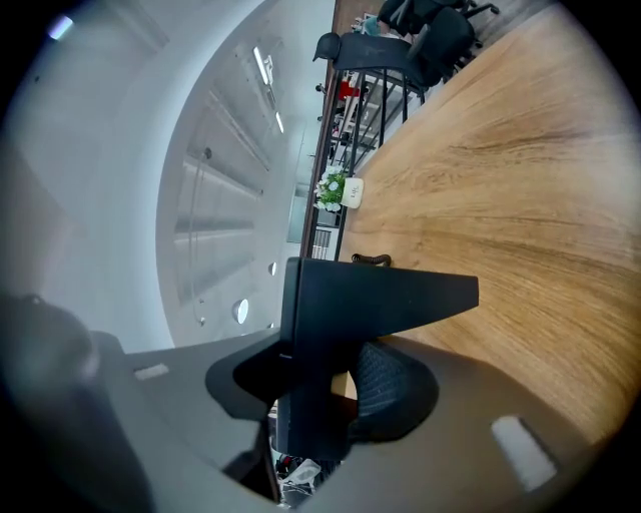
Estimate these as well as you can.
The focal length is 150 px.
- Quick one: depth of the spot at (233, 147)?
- 278.6 cm
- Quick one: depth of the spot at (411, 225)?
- 25.7 cm
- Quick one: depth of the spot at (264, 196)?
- 477.3 cm
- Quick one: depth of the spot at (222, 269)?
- 356.3 cm
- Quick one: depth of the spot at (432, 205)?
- 20.4 cm
